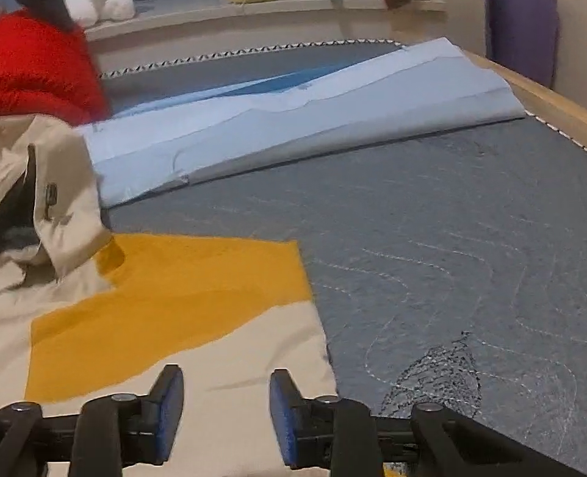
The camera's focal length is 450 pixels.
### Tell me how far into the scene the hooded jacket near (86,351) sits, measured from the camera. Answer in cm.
I'd say 32.1 cm.

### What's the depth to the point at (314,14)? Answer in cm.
Somewhere near 113.7 cm.

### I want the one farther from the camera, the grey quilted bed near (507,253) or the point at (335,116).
The point at (335,116) is further.

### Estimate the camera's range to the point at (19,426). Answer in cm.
Close to 7.1 cm.

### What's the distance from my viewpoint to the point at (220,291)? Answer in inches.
Its depth is about 15.1 in.

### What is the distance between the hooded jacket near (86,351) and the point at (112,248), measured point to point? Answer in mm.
The distance is about 137 mm.

